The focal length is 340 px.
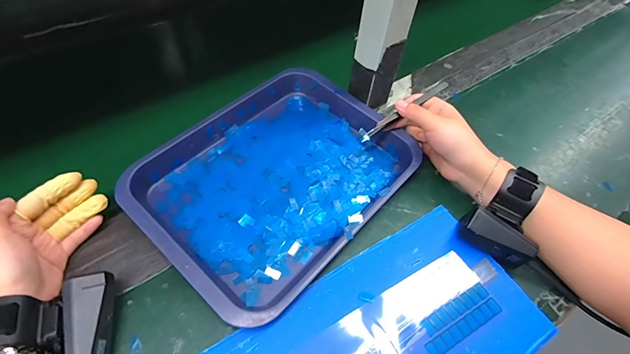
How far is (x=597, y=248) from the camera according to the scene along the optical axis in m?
0.315

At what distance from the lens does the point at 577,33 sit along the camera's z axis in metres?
0.646

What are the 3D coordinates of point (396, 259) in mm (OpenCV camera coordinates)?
(81, 83, 343)

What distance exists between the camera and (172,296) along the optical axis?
31.3 cm

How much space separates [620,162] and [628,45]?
35.2 cm

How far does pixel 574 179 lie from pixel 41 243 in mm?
587

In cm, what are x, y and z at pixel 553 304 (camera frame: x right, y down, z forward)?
(23.4, 12.5, 33.6)

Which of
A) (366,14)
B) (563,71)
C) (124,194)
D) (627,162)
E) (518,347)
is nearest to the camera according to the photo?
(518,347)

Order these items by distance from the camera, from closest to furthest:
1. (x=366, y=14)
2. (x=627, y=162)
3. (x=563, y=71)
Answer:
1. (x=366, y=14)
2. (x=627, y=162)
3. (x=563, y=71)

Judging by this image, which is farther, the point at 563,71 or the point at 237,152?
the point at 563,71

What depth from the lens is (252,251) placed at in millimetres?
338

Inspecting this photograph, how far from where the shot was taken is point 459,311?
0.316 meters

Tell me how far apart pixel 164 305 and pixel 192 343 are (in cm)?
4.3

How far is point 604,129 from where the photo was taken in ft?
1.628

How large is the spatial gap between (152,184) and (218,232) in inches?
3.80

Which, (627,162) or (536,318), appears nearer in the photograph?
(536,318)

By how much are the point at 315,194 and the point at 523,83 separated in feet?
1.328

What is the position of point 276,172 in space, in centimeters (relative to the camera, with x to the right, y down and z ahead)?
(-4.4, -0.5, 39.2)

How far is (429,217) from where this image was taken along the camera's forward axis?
0.374 meters

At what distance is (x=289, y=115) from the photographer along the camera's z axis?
445 millimetres

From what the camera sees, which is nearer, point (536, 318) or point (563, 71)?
point (536, 318)

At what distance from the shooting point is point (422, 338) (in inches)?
11.86

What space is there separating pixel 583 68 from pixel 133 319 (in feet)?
2.445
